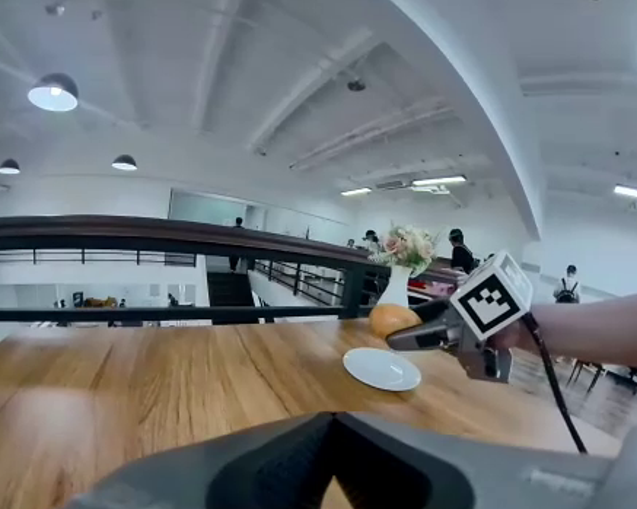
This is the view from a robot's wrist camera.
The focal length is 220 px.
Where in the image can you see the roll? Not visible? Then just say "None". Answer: (394, 318)
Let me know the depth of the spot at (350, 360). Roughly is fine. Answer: 38 cm.
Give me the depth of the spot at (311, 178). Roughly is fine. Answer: 646 cm.
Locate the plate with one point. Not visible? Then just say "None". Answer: (381, 368)
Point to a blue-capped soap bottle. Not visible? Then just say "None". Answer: None
